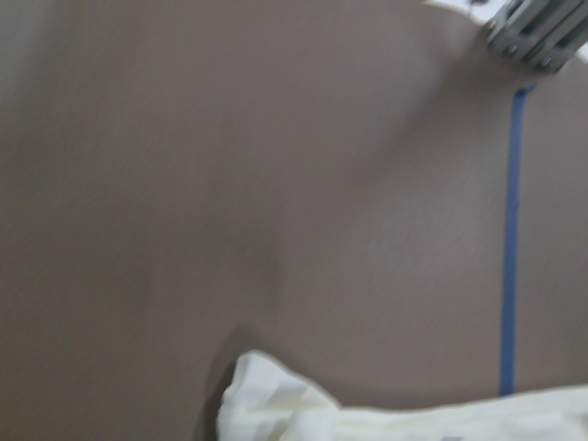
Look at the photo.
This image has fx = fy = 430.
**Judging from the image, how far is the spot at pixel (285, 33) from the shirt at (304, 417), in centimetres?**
26.7 centimetres

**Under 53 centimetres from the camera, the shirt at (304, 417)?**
yes

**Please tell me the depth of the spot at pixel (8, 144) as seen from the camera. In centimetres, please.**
25.9 centimetres

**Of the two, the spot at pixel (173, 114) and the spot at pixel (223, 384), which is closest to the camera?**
the spot at pixel (223, 384)

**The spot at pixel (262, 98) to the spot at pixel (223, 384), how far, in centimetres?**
19.1 centimetres

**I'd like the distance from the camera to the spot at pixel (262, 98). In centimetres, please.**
30.4 centimetres

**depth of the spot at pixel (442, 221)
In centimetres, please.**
30.2 centimetres

